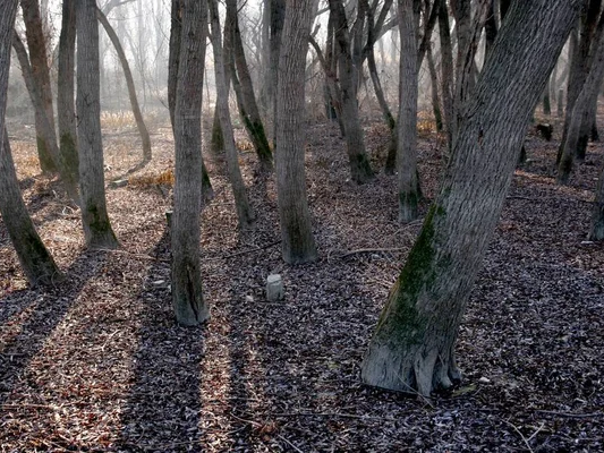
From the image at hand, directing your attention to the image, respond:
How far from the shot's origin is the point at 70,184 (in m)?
9.77

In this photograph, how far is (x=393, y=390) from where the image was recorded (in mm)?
4140

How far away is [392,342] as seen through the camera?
13.4ft

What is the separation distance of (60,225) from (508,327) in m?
6.65

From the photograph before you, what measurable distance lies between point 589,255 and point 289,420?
15.5ft

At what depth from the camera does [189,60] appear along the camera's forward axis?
474cm

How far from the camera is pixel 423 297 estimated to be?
3919 mm

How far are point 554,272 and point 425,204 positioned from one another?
288 centimetres

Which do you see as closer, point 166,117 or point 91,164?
point 91,164

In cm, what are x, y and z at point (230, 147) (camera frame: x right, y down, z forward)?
(-100, -110, 797)

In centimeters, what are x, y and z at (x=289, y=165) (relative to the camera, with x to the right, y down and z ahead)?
(-14, -69, 653)

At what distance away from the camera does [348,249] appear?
7433mm

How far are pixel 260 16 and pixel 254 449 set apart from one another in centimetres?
2293

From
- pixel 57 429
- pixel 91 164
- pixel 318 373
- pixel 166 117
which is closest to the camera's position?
pixel 57 429

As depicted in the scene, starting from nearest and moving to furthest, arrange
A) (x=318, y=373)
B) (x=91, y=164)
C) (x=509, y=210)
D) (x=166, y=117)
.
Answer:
(x=318, y=373) → (x=91, y=164) → (x=509, y=210) → (x=166, y=117)

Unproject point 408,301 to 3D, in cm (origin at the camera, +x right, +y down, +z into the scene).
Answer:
(74, 52, 397)

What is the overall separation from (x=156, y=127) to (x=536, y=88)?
65.6 feet

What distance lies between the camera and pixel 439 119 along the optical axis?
46.0 feet

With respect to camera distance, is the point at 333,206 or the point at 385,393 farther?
the point at 333,206

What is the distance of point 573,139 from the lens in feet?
31.6

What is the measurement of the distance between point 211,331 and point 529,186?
6.91 metres

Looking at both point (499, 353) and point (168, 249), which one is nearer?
point (499, 353)

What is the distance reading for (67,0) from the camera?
9.36 metres
